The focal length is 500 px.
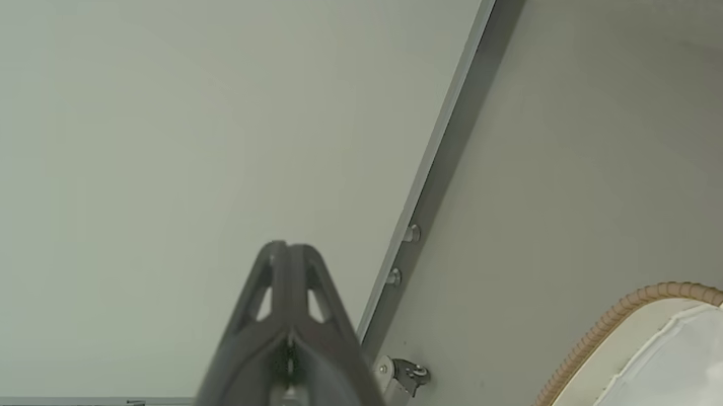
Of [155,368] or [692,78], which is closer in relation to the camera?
[692,78]

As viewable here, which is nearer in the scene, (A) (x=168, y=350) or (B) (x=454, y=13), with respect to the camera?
(B) (x=454, y=13)

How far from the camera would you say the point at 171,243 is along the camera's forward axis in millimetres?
787

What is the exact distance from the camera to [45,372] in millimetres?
819

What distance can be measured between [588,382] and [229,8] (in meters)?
0.586

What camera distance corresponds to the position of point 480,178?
0.870 meters

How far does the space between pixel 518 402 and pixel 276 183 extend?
0.478m

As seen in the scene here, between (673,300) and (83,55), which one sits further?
(83,55)

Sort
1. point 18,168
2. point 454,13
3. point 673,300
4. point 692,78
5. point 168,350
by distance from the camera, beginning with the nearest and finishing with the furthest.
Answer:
point 673,300
point 692,78
point 18,168
point 454,13
point 168,350

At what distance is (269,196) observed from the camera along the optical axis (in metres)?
0.807

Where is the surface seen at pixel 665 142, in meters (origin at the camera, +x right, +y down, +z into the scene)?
(0.314, -0.062, 0.585)

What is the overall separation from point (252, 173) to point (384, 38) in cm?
27.1

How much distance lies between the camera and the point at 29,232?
69.0 cm

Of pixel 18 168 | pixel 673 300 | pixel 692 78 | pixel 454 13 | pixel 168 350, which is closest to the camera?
pixel 673 300

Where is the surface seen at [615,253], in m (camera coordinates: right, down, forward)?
(0.285, 0.059, 0.620)

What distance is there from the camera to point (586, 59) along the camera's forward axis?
701mm

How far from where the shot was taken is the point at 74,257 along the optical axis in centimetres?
73.6

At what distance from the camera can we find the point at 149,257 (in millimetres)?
785

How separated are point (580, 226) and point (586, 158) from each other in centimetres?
8.4

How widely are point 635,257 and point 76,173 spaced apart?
72.0 cm

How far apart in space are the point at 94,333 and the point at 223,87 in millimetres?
500

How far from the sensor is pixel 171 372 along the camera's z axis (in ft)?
3.036

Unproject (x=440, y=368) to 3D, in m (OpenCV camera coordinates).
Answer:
(0.140, 0.293, 0.901)
